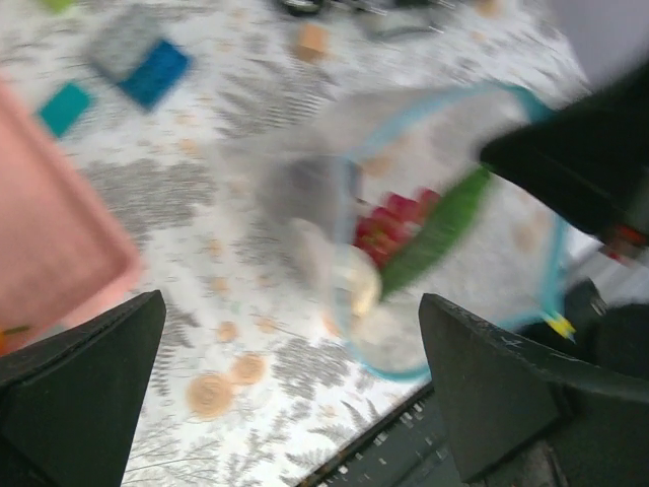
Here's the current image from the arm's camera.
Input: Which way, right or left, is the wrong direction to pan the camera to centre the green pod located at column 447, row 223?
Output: left
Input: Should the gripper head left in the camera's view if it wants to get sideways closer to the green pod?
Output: no
